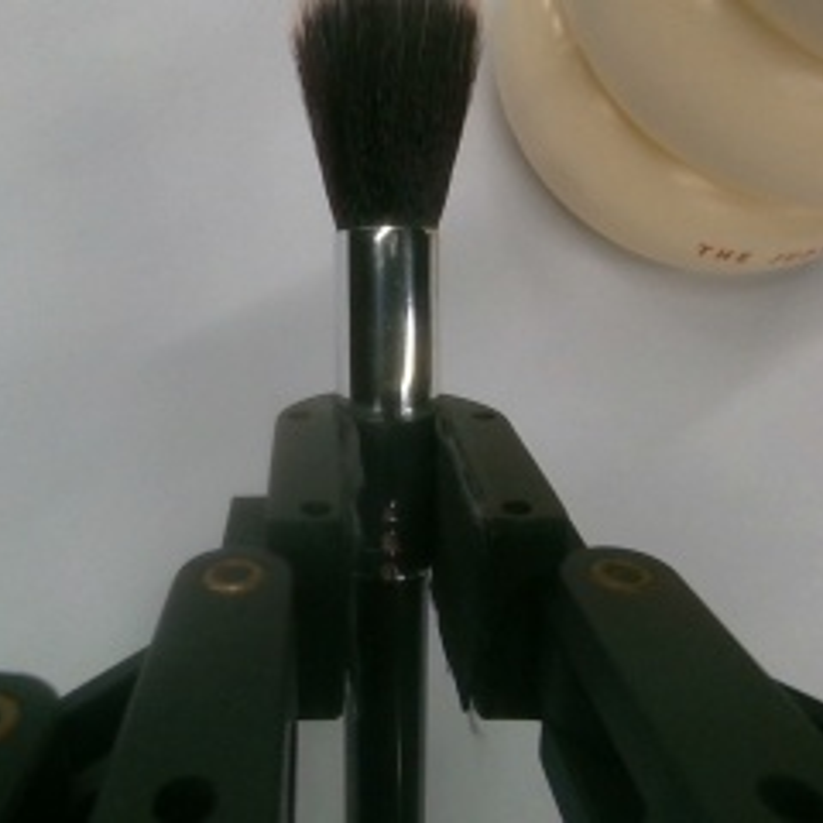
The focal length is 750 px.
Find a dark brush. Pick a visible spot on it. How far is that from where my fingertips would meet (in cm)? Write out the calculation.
Where the fingertips would meet: at (380, 460), depth ~ 11.4 cm
Dark brush: at (382, 49), depth ~ 7.0 cm
Ahead = object depth - fingertip depth = 7.0 - 11.4 = -4.4 cm
Right of the fingertips ~ -0.3 cm
Down from the fingertips ~ -4.2 cm
Distance = sqrt(ahead**2 + right**2 + down**2) = sqrt((-4.4)**2 + (-0.3)**2 + (-4.2)**2) = 6.1 cm
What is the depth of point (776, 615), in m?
0.162
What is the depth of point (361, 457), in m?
0.081
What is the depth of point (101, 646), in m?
0.145
